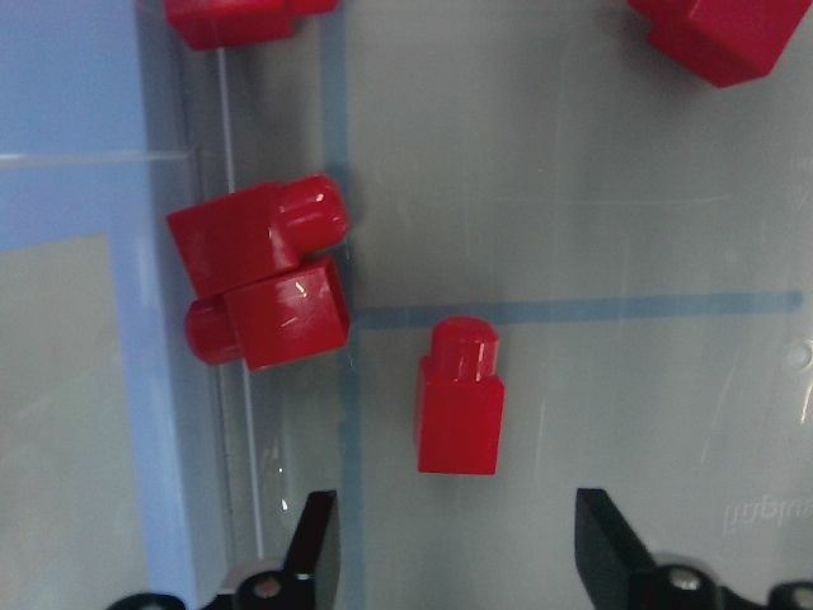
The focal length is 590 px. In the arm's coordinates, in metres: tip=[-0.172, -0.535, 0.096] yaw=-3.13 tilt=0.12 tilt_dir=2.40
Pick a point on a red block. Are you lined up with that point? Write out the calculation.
Red block: pixel (461, 390)
Where the gripper would land: (428, 427)
Gap right in the image ≈ 0.013 m
Gap up in the image ≈ 0.014 m
Image right, in the arm's axes = (cos(yaw), sin(yaw)) = (cos(-3.13), sin(-3.13)) = (-1.000, -0.012)
Image up, in the arm's axes = (-sin(yaw), cos(yaw)) = (0.012, -1.000)
Move = gap right · image right + gap up · image up = 0.013 · (-1.000, -0.012) + 0.014 · (0.012, -1.000) = (-0.013, -0.014) m
Goal = tip + move = (-0.172, -0.535) + (-0.013, -0.014) = (-0.185, -0.549) m
Length of the move = √((-0.013)² + (-0.014)²) = 0.019 m
Lined up (within 0.02 m)? 0.019 < 0.02, so yes
